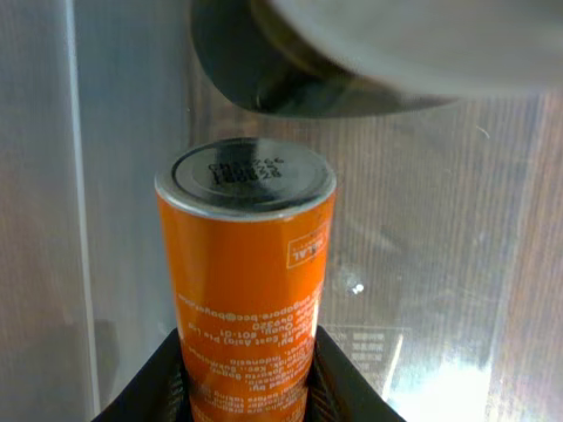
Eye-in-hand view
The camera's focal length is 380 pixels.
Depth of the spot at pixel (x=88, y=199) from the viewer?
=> 0.131 meters
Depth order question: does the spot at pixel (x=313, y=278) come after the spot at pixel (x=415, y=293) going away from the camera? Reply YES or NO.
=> NO
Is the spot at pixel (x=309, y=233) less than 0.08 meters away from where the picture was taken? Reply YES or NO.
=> YES
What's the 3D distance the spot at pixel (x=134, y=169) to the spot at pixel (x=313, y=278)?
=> 0.089 meters
